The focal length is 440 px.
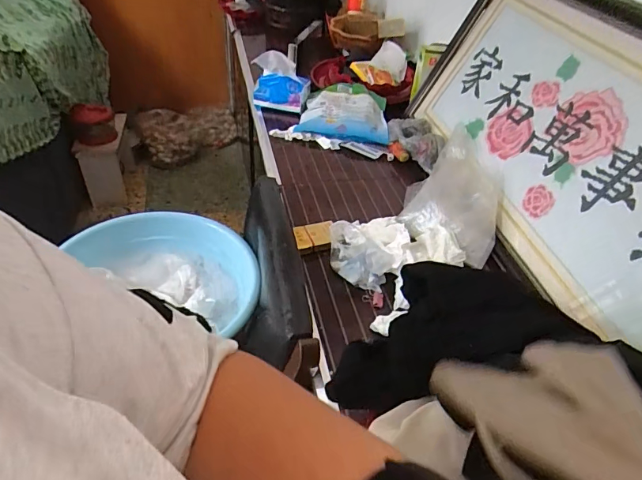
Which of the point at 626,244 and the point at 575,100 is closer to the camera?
the point at 626,244

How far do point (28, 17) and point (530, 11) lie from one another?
2038 millimetres

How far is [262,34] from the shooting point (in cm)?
180.9

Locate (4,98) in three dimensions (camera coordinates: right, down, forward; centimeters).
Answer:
(-94.6, -42.4, 130.9)

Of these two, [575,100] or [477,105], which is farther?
[477,105]

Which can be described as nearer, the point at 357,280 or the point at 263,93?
the point at 357,280

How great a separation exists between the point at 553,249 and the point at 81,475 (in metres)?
0.76

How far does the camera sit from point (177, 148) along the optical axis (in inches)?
99.44

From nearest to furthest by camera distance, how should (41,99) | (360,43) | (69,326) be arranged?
1. (69,326)
2. (360,43)
3. (41,99)

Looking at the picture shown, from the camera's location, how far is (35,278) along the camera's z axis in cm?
19.8

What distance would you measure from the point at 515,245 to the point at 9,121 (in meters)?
1.47

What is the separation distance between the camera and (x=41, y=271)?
0.20 m

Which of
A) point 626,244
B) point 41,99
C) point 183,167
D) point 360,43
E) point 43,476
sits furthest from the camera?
point 183,167

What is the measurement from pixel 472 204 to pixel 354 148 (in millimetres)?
357

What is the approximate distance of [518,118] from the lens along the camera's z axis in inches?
34.31

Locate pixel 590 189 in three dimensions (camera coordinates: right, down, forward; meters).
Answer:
(0.435, -0.081, 0.708)

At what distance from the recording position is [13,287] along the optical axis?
185 millimetres

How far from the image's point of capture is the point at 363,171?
3.293 feet

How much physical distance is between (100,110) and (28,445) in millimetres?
2192

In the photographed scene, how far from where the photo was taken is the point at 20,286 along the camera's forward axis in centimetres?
18.8

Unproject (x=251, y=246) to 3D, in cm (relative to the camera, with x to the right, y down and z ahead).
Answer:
(-13.8, 1.3, 86.2)

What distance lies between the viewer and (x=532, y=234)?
77.4 cm

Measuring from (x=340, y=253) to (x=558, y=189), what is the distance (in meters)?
0.39
